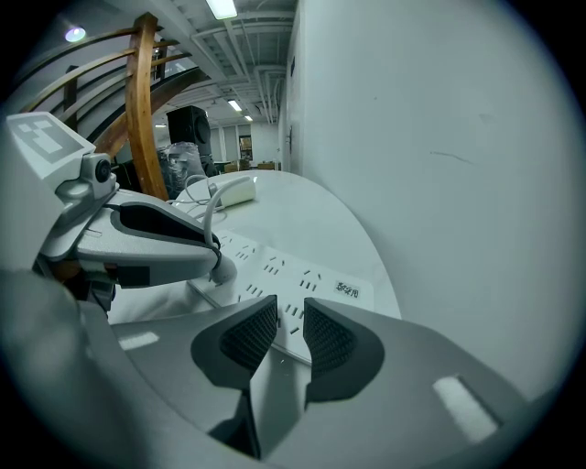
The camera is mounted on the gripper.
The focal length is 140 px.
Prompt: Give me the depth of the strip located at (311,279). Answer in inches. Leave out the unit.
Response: 5.5

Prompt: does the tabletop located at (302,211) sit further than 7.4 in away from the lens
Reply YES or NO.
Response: YES

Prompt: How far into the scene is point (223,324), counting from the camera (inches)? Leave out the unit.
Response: 2.6

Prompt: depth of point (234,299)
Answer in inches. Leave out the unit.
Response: 5.0

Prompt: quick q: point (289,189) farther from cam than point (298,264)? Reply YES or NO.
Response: YES

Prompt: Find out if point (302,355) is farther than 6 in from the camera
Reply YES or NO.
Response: NO

